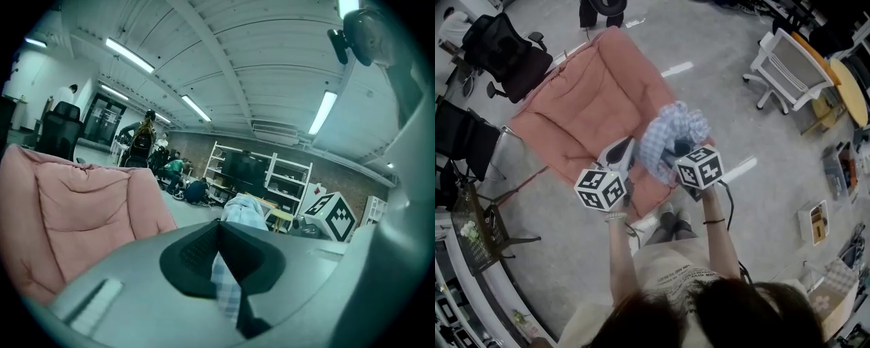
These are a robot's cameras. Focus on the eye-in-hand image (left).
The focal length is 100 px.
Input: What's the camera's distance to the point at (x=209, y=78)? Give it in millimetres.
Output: Around 1941 mm.
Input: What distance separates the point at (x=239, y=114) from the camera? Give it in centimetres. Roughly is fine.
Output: 310 cm or so.
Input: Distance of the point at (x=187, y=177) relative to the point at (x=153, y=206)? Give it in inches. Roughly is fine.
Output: Estimated: 174 in.
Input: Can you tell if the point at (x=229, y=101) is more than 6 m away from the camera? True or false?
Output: false
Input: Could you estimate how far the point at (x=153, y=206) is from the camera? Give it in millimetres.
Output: 435 mm, roughly.
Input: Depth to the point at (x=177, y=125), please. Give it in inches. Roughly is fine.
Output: That's 199 in.
